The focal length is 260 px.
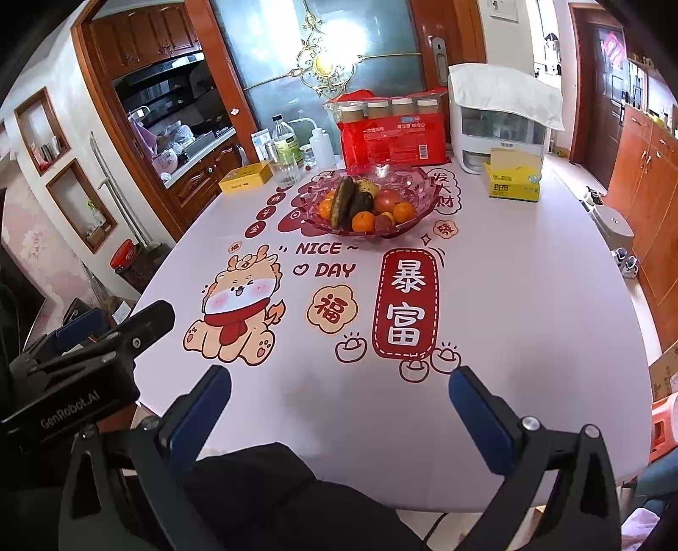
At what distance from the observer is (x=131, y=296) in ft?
4.242

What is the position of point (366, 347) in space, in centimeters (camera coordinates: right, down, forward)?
(3.7, 7.7, 35.3)

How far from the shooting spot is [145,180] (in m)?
1.028

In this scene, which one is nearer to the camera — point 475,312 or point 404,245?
point 475,312

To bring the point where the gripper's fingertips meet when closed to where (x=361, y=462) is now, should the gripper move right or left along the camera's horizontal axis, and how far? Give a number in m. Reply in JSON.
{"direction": "right", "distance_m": 0.024}

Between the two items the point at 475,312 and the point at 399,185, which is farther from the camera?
the point at 399,185

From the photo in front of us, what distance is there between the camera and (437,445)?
250mm

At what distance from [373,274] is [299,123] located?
638mm

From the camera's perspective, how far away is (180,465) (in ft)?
0.206

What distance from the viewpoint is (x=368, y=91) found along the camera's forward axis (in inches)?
20.98

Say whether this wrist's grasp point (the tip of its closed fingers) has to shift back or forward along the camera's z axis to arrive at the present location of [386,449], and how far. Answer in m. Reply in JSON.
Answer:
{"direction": "forward", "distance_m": 0.133}

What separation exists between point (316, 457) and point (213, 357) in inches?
9.55

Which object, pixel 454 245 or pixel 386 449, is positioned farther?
pixel 454 245

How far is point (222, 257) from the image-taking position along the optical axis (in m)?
0.567

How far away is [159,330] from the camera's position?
0.116 metres

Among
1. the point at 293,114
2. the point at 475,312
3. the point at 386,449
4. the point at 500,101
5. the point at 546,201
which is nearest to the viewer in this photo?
the point at 386,449

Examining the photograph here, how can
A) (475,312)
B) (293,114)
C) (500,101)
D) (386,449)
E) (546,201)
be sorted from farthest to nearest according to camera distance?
1. (293,114)
2. (546,201)
3. (500,101)
4. (475,312)
5. (386,449)

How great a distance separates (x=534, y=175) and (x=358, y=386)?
583mm

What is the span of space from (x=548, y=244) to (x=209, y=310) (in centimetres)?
68.8

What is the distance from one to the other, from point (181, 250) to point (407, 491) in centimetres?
77.5

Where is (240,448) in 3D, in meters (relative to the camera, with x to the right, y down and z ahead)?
(-0.138, 0.216, 0.292)

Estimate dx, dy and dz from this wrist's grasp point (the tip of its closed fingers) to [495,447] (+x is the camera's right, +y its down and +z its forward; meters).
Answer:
(0.056, 0.021, -0.059)

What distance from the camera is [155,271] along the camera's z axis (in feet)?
4.453

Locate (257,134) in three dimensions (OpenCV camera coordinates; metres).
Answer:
(-0.295, -0.564, 0.768)

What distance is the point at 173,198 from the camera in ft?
4.131

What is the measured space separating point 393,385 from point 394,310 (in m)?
0.115

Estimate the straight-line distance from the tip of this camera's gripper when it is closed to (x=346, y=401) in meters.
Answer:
0.209
